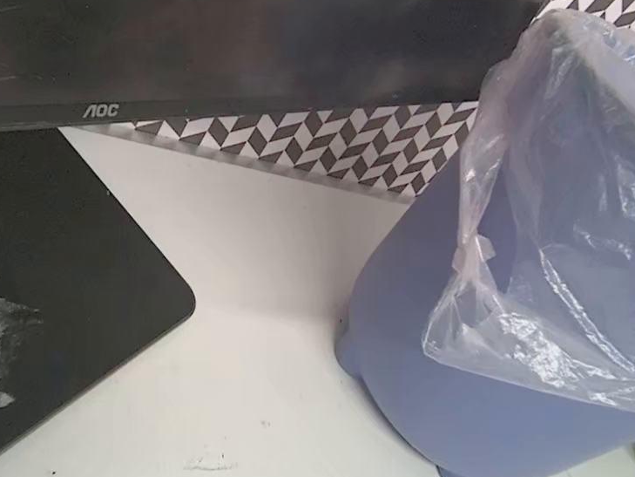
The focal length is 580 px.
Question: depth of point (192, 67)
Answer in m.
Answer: About 0.232 m from the camera.

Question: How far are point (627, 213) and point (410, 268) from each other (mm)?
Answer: approx 123 mm

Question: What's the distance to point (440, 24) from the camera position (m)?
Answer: Point (440, 24) sits about 0.348 m away.

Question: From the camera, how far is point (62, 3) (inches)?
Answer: Close to 6.6 in.

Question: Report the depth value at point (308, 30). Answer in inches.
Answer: Roughly 10.7 in.

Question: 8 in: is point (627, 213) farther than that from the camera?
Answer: yes

